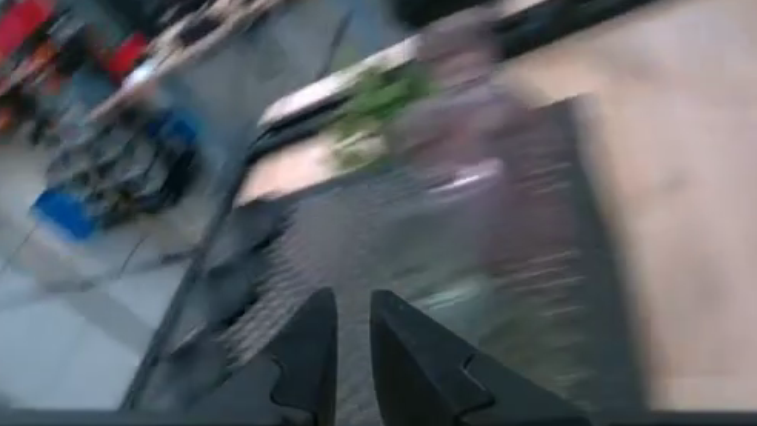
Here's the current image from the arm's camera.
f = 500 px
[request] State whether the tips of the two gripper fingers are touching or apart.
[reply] The fingertips are slightly apart.
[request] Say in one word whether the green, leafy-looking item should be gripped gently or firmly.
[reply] Gently
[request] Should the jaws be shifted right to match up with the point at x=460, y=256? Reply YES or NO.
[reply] YES
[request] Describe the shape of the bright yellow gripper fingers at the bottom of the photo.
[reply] The fingers are black, not yellow.
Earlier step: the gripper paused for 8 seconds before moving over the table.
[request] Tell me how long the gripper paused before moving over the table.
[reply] The gripper paused for 8 seconds.
